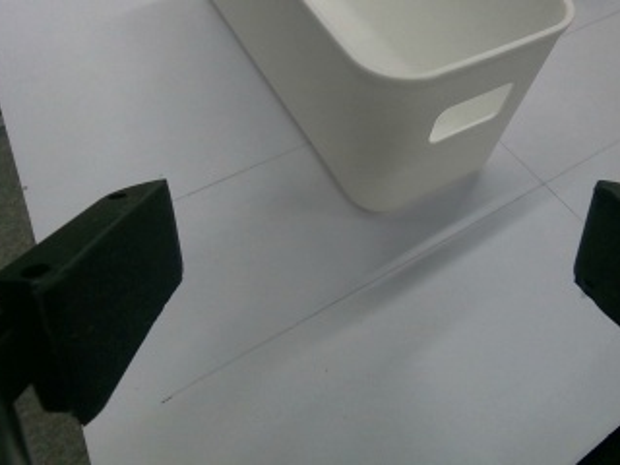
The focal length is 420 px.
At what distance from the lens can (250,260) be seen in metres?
0.209

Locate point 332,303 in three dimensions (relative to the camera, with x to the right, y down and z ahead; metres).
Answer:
(0.011, 0.033, 0.196)

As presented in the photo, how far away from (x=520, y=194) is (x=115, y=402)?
21.9cm

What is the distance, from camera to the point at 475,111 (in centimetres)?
21.3

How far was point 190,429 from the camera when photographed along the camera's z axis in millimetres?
171

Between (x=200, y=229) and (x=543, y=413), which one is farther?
(x=200, y=229)

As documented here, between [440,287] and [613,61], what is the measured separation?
0.742 ft

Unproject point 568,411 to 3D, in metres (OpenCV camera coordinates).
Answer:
(0.108, 0.075, 0.165)

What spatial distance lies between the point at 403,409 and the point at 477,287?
6.8cm

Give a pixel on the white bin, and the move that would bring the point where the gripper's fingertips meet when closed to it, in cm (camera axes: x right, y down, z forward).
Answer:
(415, 88), offset (2.0, -4.4, 3.1)

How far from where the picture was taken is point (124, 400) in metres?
0.179

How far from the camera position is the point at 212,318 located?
195 millimetres

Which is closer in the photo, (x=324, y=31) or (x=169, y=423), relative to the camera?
(x=324, y=31)

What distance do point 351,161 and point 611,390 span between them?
0.496 feet

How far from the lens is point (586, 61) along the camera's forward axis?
0.908ft

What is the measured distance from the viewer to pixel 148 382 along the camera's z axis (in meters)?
0.182

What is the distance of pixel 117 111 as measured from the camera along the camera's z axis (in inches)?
10.47

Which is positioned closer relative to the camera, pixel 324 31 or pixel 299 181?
pixel 324 31
